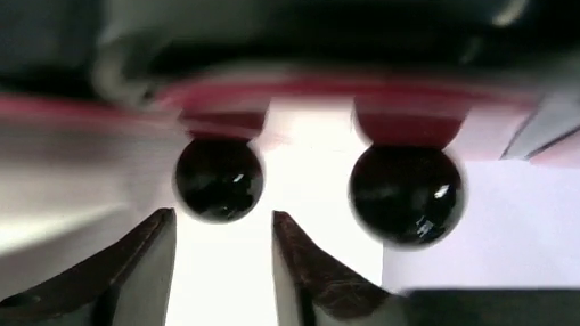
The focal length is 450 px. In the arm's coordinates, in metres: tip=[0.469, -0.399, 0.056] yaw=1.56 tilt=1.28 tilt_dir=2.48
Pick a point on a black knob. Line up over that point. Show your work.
Black knob: pixel (219, 179)
Going straight down, the gripper lands at: (221, 219)
Offset right in the picture ~ -0.013 m
Offset up in the picture ~ 0.014 m
Picture right, in the arm's axes = (cos(yaw), sin(yaw)) = (cos(1.56), sin(1.56)) = (0.011, 1.000)
Picture up, in the arm's axes = (-sin(yaw), cos(yaw)) = (-1.000, 0.011)
Move = offset right * picture right + offset up * picture up = -0.013 * (0.011, 1.000) + 0.014 * (-1.000, 0.011) = (-0.014, -0.013) m
New position = tip + move = (0.469, -0.399) + (-0.014, -0.013) = (0.455, -0.412) m
Distance to move = sqrt((-0.014)**2 + (-0.013)**2) = 0.019 m
Lined up before moving (within 0.02 m)? 0.019 < 0.02, so yes
